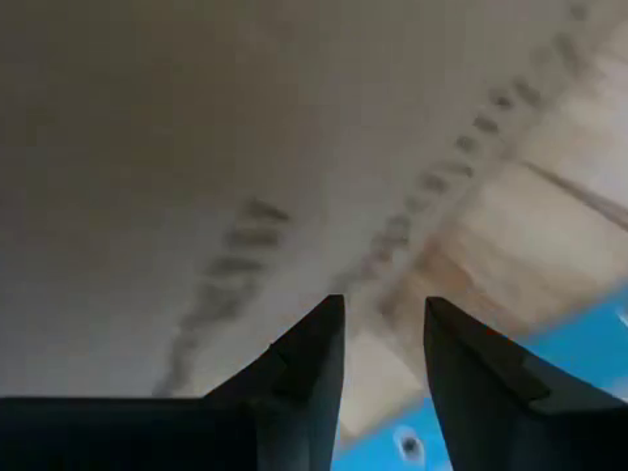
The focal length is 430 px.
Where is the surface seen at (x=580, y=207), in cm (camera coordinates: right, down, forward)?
(10.1, -1.1, 15.3)

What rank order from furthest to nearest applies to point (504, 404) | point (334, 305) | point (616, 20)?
point (616, 20) > point (334, 305) > point (504, 404)

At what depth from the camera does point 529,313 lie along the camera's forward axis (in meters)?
0.163

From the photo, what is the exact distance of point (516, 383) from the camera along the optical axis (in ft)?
0.199

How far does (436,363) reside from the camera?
9.0cm

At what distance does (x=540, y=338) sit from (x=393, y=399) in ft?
0.244

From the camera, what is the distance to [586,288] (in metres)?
0.151

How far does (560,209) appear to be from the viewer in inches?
6.17

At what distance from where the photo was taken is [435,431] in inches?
7.31

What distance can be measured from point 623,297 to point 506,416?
11.8 centimetres

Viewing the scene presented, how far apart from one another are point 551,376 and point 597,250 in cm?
11.1

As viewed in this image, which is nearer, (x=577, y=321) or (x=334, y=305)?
(x=334, y=305)

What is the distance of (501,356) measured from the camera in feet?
0.228

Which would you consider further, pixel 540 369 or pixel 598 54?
pixel 598 54

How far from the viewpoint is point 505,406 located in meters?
0.060

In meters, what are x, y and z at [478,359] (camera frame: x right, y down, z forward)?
(0.028, 0.021, 0.069)
